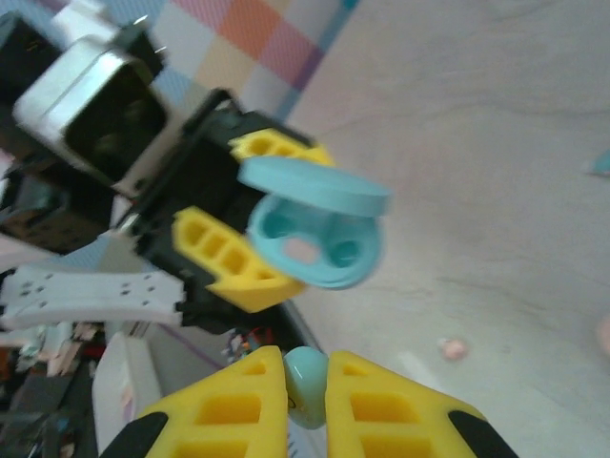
Question: Judging from the image, how far is the point at (216, 274) from the light blue earbud at (307, 392)? Reply in plain English.
Answer: ~8.5 centimeters

Question: Pick the nearer of the point at (228, 333) and the case at (319, 246). Reply in plain English.
Answer: The case at (319, 246), I think.

Question: Which object lies further away from the lens, the light blue earbud at (307, 392) or the point at (444, 411)? Reply in plain English.
Answer: I think the light blue earbud at (307, 392).

Question: depth from camera for the point at (93, 155)
Reply in plain English.
Answer: Somewhere near 14.1 centimeters.

Question: Where along the depth axis is the point at (130, 76), counting from the camera? Reply in plain English.
Answer: Roughly 13.7 centimeters.

Question: Identify whichever of the point at (216, 274) and the point at (281, 410) lies farther from the camera. Reply in plain English.
Answer: The point at (216, 274) sits farther back.

